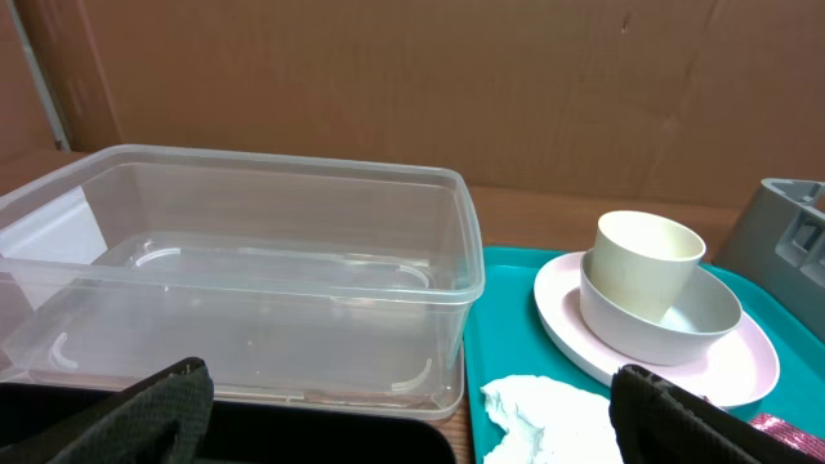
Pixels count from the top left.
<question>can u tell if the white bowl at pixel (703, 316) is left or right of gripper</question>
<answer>right</answer>
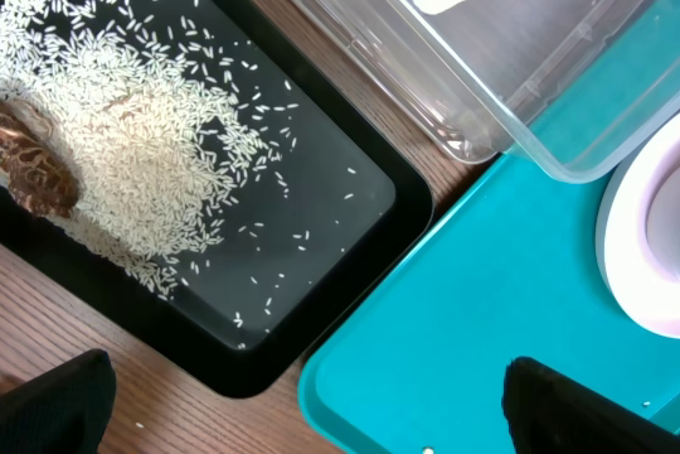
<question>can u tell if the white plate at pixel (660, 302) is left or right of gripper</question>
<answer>right</answer>
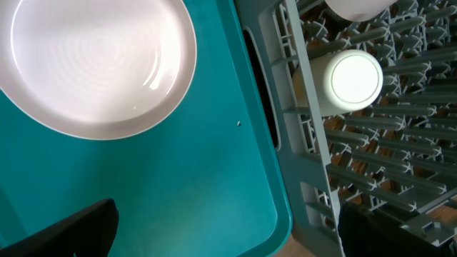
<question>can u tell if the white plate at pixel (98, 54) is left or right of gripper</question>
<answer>left</answer>
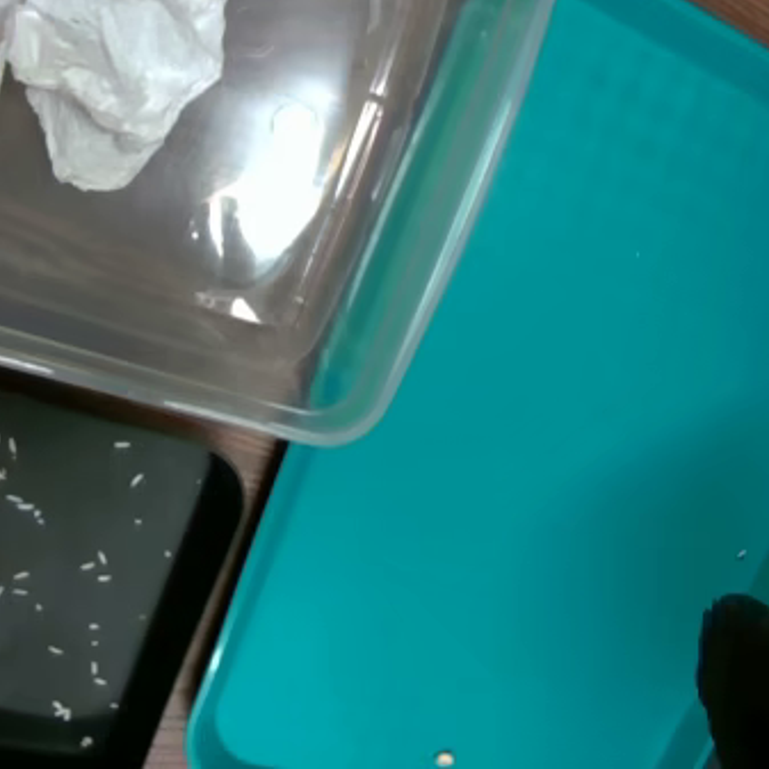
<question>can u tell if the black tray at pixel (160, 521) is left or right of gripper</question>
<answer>left</answer>
